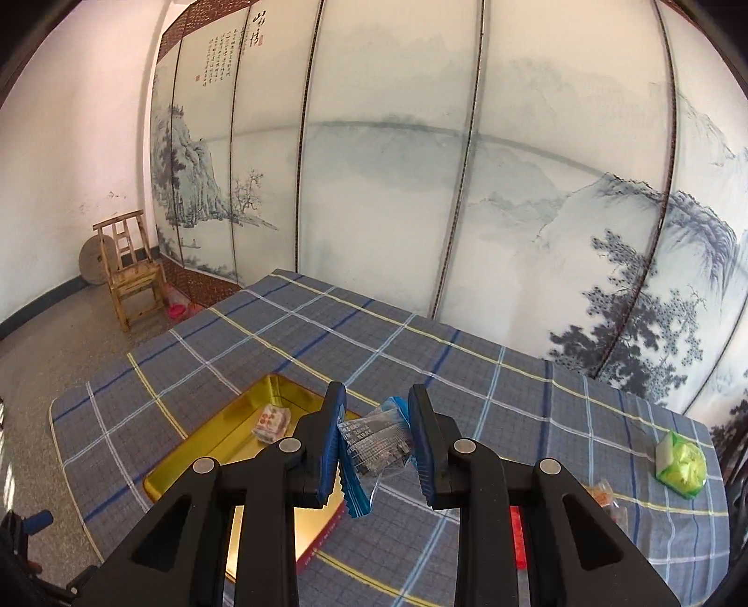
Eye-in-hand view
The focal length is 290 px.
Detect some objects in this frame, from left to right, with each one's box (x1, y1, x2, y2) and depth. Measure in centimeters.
1. gold metal tray: [143, 374, 343, 581], 31.1 cm
2. small wrapped snack: [252, 404, 291, 444], 31.5 cm
3. clear plastic snack packet: [338, 397, 413, 518], 9.7 cm

